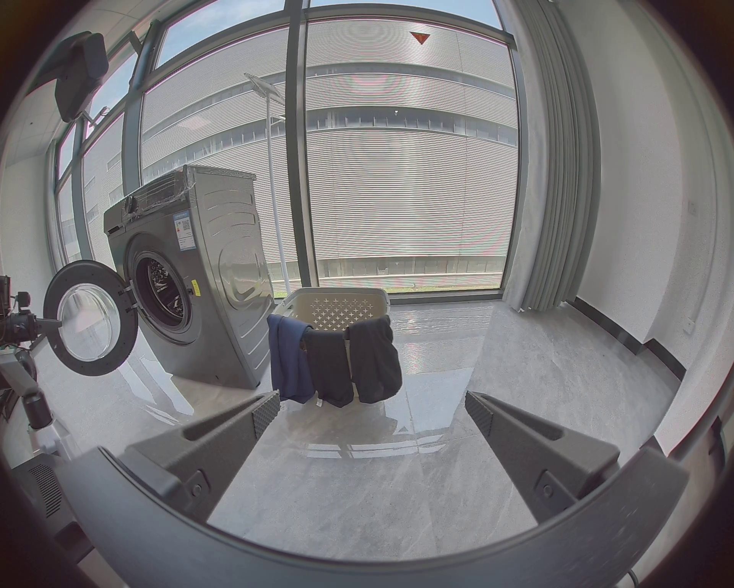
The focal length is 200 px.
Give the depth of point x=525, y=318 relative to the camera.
111.1 cm
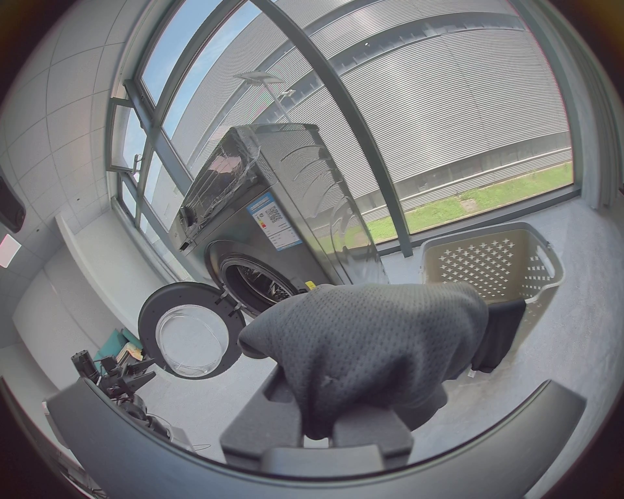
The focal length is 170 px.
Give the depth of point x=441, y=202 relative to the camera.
84.0 cm
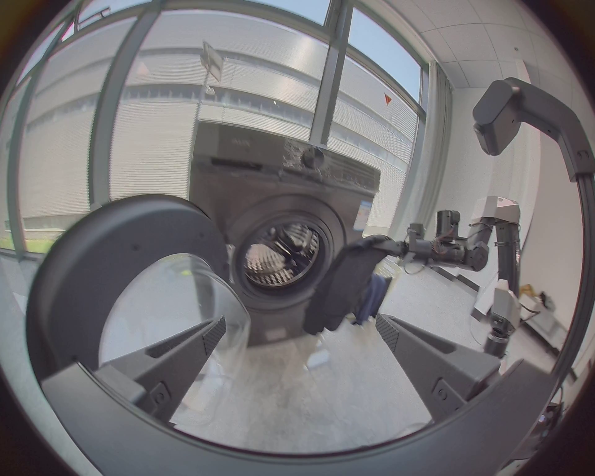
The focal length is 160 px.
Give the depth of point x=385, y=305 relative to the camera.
110.6 cm
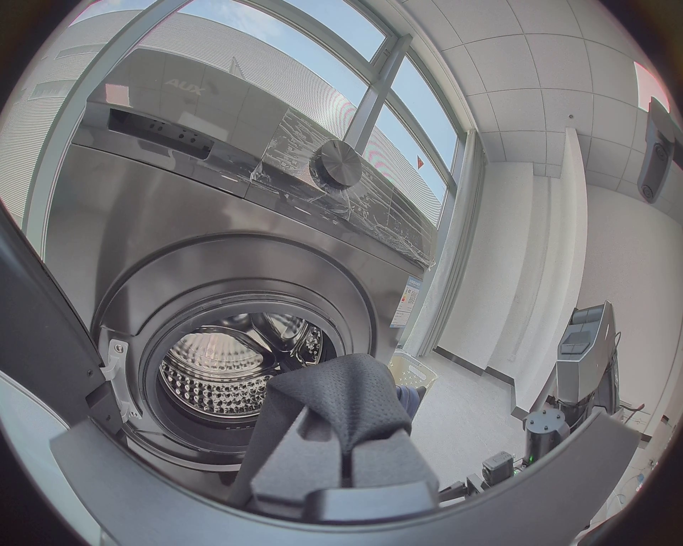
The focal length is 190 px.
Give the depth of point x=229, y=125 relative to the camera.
12.4 cm
